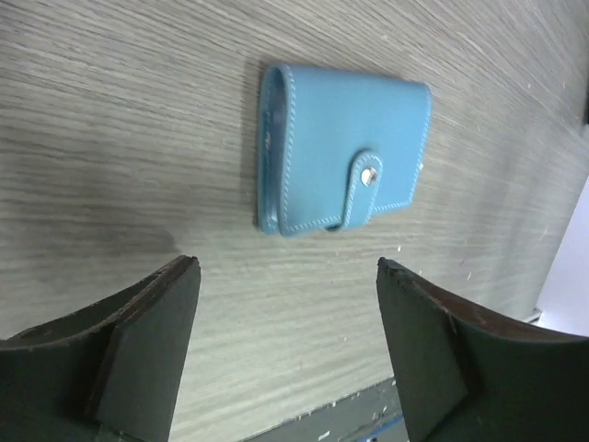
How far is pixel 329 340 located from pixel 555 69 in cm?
35.4

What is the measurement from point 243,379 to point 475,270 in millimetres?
292

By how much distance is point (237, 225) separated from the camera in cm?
17.2

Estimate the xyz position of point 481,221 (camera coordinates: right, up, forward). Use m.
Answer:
(0.186, 0.002, 0.359)

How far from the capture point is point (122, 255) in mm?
141

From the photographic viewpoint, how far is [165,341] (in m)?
0.108

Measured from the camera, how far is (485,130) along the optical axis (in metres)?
0.304

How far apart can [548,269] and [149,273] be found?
2.227 ft

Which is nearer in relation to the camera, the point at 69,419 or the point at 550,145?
the point at 69,419

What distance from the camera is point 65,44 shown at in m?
0.110

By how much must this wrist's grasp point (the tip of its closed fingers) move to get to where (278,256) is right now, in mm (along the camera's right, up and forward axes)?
(-6, 0, 46)

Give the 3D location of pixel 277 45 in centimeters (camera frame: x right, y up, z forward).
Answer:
(-0.8, 7.7, 15.6)

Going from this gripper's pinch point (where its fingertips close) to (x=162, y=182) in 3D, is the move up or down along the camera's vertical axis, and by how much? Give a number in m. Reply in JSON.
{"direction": "up", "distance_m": 0.034}

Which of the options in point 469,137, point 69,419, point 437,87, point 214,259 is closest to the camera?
point 69,419

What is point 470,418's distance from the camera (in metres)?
0.074

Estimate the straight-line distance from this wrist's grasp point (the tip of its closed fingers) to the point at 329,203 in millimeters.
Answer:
44

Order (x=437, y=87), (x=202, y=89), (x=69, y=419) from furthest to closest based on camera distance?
(x=437, y=87) → (x=202, y=89) → (x=69, y=419)

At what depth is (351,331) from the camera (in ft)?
0.875

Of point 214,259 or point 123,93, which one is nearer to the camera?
point 123,93

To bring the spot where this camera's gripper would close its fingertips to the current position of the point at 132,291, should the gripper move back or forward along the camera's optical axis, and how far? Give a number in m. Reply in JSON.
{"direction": "back", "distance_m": 0.046}

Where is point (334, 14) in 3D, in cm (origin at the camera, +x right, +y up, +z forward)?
(1.9, 9.9, 17.0)

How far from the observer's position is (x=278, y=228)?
0.554 feet

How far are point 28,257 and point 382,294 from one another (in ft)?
0.415

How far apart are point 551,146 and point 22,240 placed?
51.2 cm

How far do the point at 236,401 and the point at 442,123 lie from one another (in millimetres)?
230

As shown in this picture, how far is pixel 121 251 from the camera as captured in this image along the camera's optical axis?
14.1 cm

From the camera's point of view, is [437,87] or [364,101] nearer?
[364,101]
